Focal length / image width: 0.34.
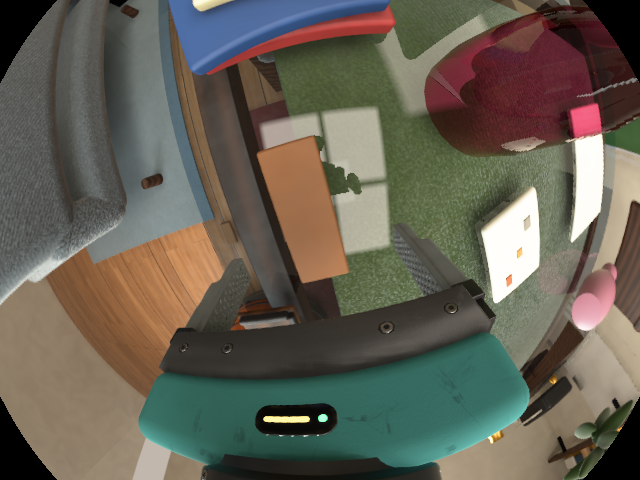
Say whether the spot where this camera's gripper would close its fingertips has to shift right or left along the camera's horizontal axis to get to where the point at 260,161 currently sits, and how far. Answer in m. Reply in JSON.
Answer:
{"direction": "left", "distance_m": 0.057}

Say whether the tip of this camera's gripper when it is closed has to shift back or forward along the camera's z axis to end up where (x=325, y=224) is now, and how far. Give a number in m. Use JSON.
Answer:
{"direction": "forward", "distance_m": 0.073}

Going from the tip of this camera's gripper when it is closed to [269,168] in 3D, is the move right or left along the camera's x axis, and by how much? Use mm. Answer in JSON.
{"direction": "left", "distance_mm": 48}

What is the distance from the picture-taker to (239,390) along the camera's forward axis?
44 mm

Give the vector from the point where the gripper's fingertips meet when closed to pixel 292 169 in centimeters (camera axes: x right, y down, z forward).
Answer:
(-2.5, -7.9, 4.8)

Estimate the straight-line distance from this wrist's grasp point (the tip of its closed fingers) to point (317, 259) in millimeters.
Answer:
92

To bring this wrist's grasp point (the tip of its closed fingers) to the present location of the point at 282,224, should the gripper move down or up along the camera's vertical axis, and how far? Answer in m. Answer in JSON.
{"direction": "up", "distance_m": 0.026}

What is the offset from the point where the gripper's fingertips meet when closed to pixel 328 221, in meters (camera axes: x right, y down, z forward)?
(0.011, -0.029, 0.072)

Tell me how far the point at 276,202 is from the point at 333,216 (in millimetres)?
61

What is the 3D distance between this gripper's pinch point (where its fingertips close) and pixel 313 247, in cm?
8.5

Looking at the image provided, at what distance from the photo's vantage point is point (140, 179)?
0.91 m

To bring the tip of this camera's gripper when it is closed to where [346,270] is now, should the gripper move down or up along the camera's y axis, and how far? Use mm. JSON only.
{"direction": "down", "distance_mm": 26}

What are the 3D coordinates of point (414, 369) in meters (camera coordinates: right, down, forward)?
(0.022, 0.030, 0.040)

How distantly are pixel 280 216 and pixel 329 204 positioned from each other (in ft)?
0.17

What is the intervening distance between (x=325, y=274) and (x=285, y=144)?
0.15 m

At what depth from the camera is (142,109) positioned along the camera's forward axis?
2.427 feet

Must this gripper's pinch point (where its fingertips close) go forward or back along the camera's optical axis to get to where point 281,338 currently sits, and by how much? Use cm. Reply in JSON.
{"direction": "back", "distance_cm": 9.2}

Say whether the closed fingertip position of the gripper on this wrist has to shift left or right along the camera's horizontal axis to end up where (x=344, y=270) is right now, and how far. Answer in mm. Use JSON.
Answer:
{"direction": "right", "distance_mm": 31}

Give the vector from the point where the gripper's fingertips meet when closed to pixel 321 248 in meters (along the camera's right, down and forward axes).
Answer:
(0.003, 0.000, 0.085)

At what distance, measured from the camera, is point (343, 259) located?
0.24 meters
